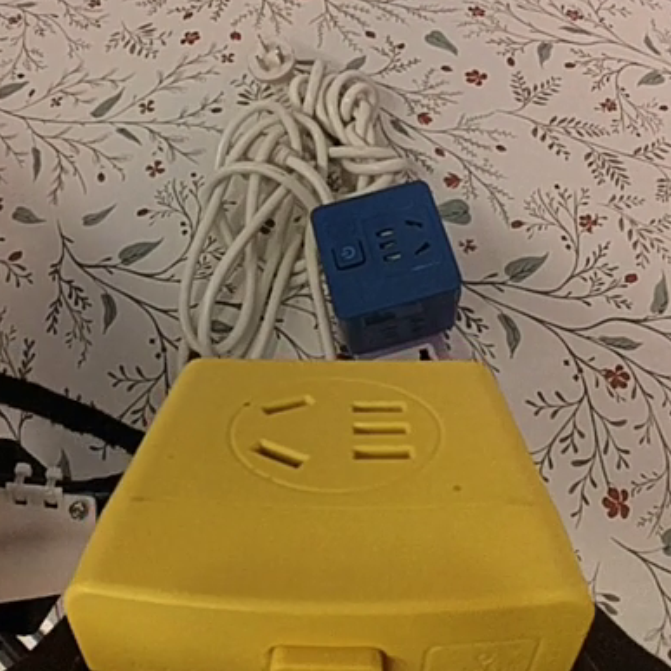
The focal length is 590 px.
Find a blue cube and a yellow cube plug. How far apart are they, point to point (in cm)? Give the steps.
Blue cube: at (385, 271), depth ≈ 26.3 cm
Yellow cube plug: at (326, 538), depth ≈ 6.3 cm
Gap in the image plane ≈ 4.2 cm
Depth gap = 26.3 − 6.3 = 20.0 cm
Total distance = √(gap in the image plane² + depth gap²) = √(4.2² + 20.0²) = 20.4 cm
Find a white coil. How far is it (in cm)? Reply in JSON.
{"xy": [267, 189], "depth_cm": 39.0}
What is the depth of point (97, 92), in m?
0.45
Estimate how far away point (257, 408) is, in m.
0.09
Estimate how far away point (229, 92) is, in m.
0.43
